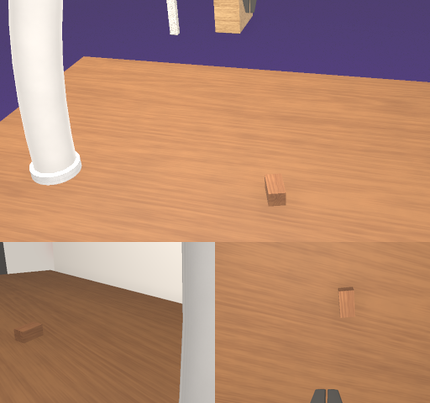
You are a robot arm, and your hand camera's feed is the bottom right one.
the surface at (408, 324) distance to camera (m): 0.422
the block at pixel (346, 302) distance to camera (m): 0.381
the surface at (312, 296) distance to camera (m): 0.405
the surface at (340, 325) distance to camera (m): 0.428
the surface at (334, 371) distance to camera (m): 0.473
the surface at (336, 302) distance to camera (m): 0.408
